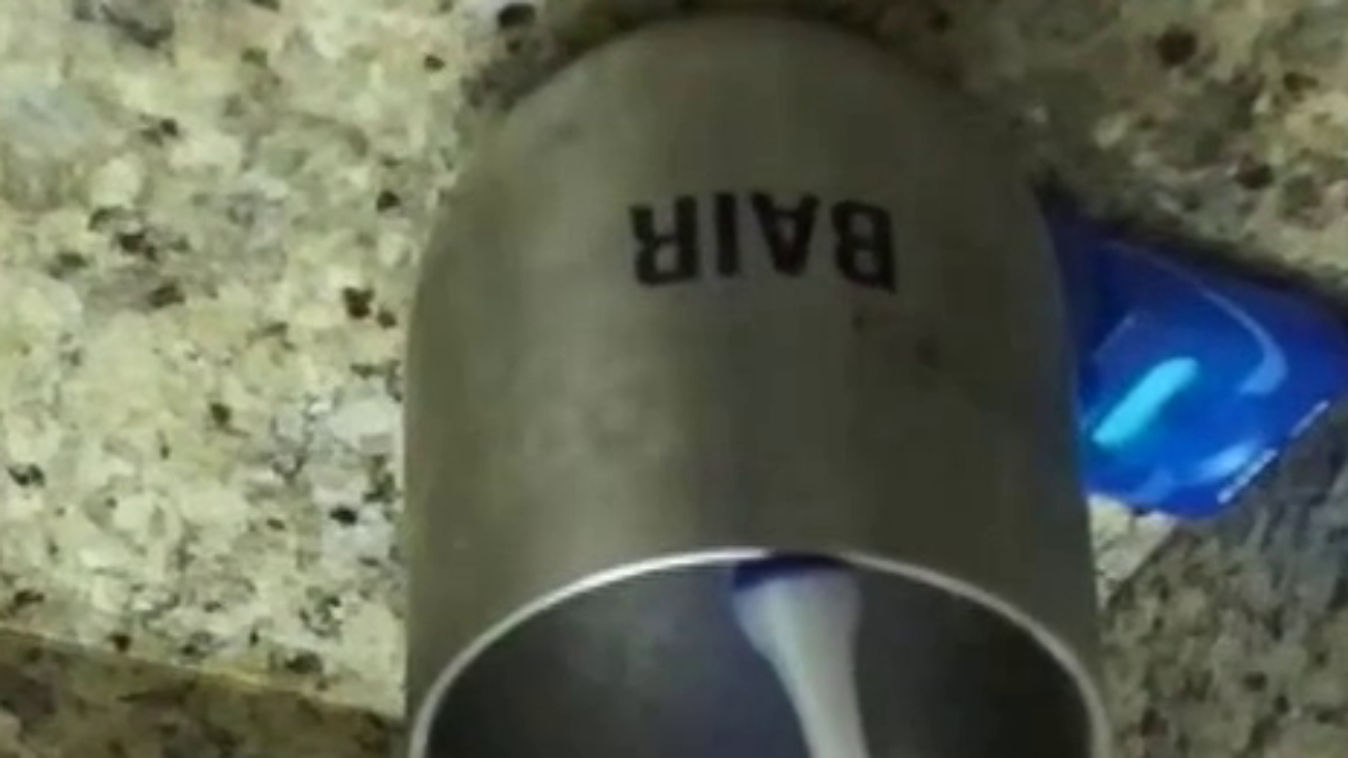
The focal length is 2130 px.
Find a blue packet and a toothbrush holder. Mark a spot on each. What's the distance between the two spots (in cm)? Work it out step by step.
Blue packet: at (1210, 376), depth: about 30.8 cm
Toothbrush holder: at (750, 329), depth: about 23.1 cm
Difference across the image: about 7.6 cm
Depth difference = 30.8 - 23.1 = 7.7 cm
Distance = sqrt(difference across the image^2 + depth difference^2) = sqrt(7.6^2 + 7.7^2) = 10.8 cm
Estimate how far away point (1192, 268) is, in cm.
30.6
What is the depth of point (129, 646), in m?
0.40
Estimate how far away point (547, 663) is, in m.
0.24
